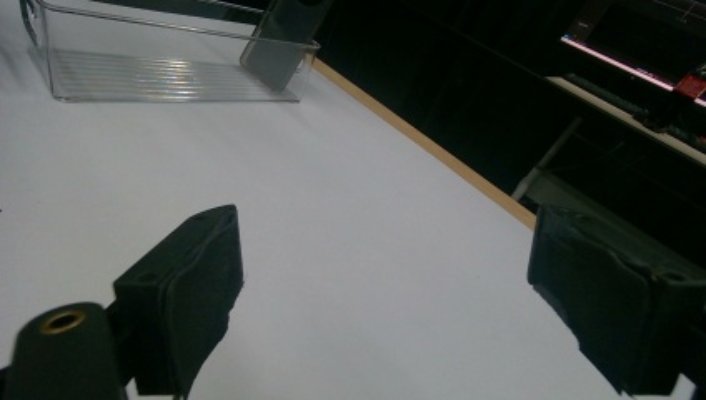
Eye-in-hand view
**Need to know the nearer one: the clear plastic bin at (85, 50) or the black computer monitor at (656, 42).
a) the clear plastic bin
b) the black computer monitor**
a

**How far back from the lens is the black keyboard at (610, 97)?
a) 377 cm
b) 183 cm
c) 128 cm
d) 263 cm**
c

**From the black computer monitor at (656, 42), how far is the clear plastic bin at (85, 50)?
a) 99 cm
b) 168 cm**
b

